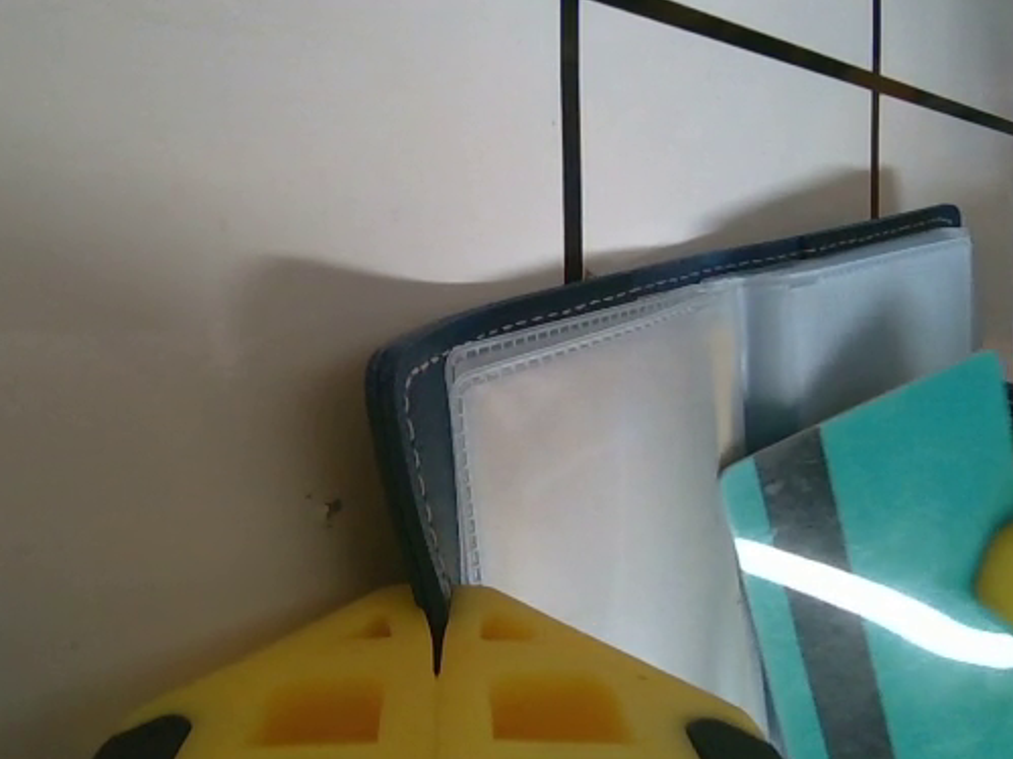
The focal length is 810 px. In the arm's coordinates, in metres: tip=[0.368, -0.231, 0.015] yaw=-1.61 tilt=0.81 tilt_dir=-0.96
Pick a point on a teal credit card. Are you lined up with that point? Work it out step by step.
Teal credit card: at (910, 699)
Spot straight below the gripper: (402, 614)
Gap right in the picture ≈ 0.098 m
Gap up in the picture ≈ -0.032 m
Picture right, in the arm's axes = (cos(yaw), sin(yaw)) = (cos(-1.61), sin(-1.61)) = (-0.039, -0.999)
Picture up, in the arm's axes = (-sin(yaw), cos(yaw)) = (0.999, -0.039)
Move = gap right · picture right + gap up · picture up = 0.098 · (-0.039, -0.999) + (-0.032) · (0.999, -0.039) = (-0.036, -0.097) m
New position = tip + move = (0.368, -0.231) + (-0.036, -0.097) = (0.332, -0.328) m
Distance to move = √((-0.036)² + (-0.097)²) = 0.103 m
Lined up (within 0.02 m)? 0.103 ≥ 0.02, so no
